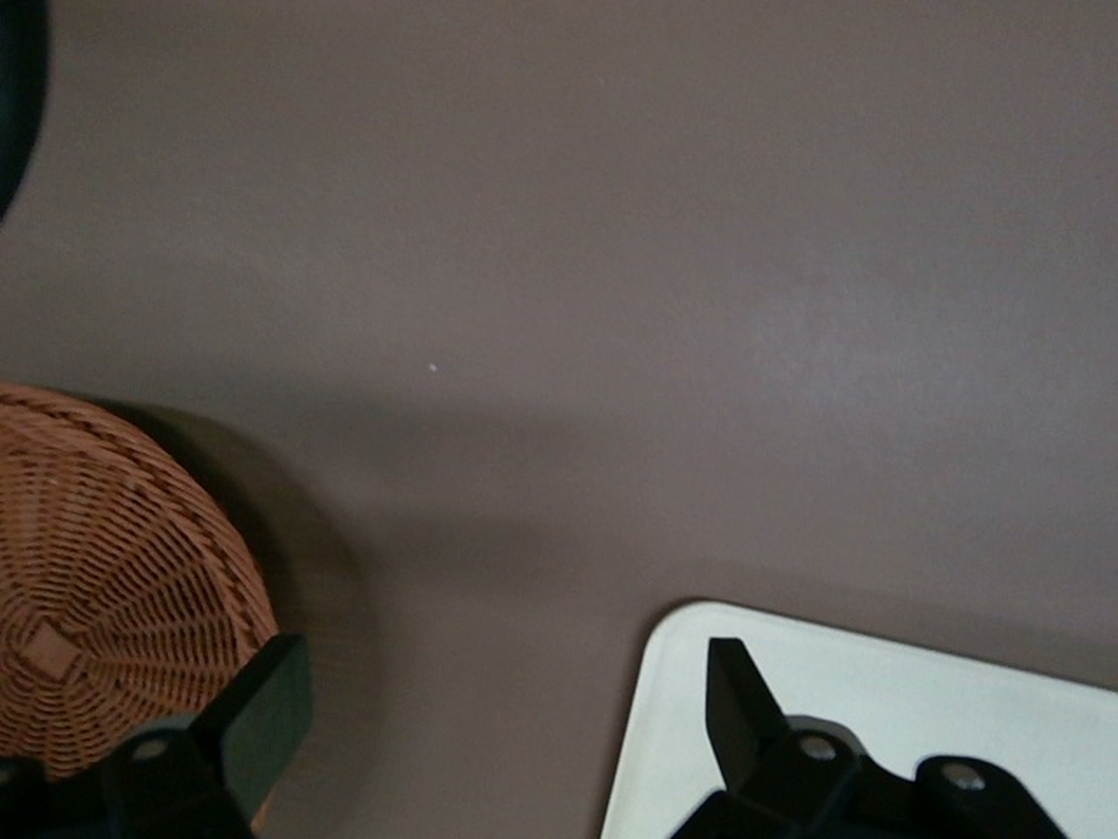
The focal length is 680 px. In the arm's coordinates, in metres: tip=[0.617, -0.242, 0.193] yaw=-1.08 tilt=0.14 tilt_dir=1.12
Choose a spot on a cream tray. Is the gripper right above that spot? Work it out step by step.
Cream tray: pixel (909, 682)
Where the gripper would land: (568, 508)
Offset right in the image ≈ 0.173 m
Offset up in the image ≈ -0.090 m
Image right, in the arm's axes = (cos(yaw), sin(yaw)) = (cos(-1.08), sin(-1.08)) = (0.471, -0.882)
Image up, in the arm's axes = (-sin(yaw), cos(yaw)) = (0.882, 0.471)
Move = offset right × image right + offset up × image up = 0.173 × (0.471, -0.882) + (-0.090) × (0.882, 0.471) = (0.002, -0.195) m
New position = tip + move = (0.617, -0.242) + (0.002, -0.195) = (0.619, -0.437) m
Distance to move = √(0.002² + (-0.195)²) = 0.195 m
Lined up (within 0.02 m)? 0.195 ≥ 0.02, so no
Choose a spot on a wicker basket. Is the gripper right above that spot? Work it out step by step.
Wicker basket: pixel (124, 577)
Where the gripper would land: (568, 508)
Offset right in the image ≈ -0.235 m
Offset up in the image ≈ -0.035 m
Image right, in the arm's axes = (cos(yaw), sin(yaw)) = (cos(-1.08), sin(-1.08)) = (0.471, -0.882)
Image up, in the arm's axes = (-sin(yaw), cos(yaw)) = (0.882, 0.471)
Move = offset right × image right + offset up × image up = -0.235 × (0.471, -0.882) + (-0.035) × (0.882, 0.471) = (-0.142, 0.191) m
New position = tip + move = (0.617, -0.242) + (-0.142, 0.191) = (0.475, -0.051) m
Distance to move = √((-0.142)² + 0.191²) = 0.238 m
Lined up (within 0.02 m)? 0.238 ≥ 0.02, so no
